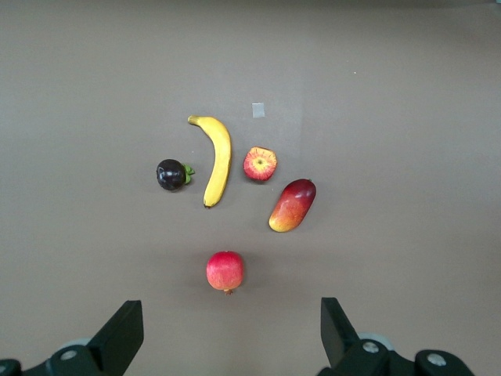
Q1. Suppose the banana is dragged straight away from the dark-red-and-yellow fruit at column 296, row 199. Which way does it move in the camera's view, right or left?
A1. Left

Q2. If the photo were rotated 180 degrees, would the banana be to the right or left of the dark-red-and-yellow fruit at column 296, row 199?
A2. Right

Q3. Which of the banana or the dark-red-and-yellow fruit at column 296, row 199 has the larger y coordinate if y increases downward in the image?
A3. The dark-red-and-yellow fruit

